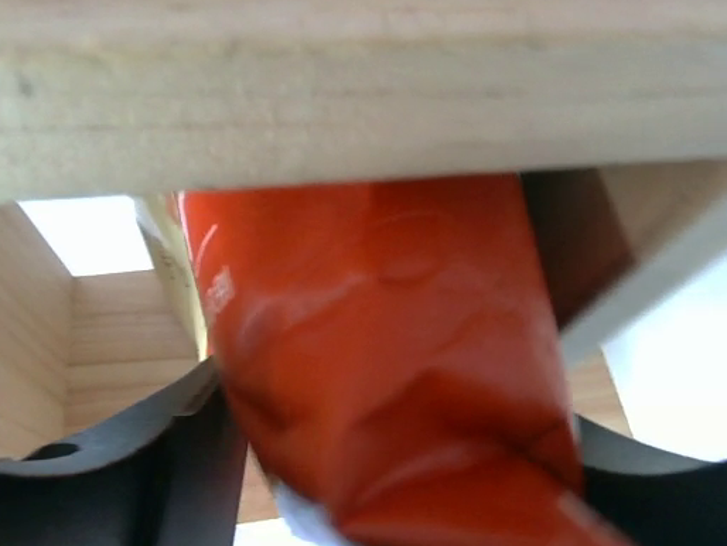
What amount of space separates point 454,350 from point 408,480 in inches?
0.66

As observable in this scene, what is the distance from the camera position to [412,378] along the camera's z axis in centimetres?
6.7

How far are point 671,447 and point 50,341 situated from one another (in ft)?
1.43

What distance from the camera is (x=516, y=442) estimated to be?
71mm

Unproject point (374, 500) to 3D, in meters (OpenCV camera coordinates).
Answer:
(0.001, 0.027, 0.066)

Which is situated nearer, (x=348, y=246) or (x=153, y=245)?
(x=348, y=246)

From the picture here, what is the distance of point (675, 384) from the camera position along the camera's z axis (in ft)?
1.22

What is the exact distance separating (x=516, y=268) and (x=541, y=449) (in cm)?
2.4

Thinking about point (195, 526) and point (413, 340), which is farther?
point (195, 526)

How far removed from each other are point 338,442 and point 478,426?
0.058 ft

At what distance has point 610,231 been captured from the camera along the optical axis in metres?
0.08

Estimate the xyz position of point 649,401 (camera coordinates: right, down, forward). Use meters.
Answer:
(0.206, 0.092, 0.399)

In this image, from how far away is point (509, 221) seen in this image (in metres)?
0.08

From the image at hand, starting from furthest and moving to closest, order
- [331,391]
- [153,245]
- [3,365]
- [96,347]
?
[96,347]
[153,245]
[3,365]
[331,391]

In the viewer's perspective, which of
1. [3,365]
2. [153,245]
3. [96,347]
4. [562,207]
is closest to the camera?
[562,207]

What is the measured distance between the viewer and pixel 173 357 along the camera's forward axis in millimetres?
415

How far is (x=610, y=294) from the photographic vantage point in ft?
0.27

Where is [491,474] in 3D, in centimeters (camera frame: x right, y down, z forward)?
(1.6, 2.5, 6.8)

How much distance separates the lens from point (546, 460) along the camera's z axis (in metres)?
0.07

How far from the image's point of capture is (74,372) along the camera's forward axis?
398mm

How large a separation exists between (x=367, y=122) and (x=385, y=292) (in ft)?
0.10
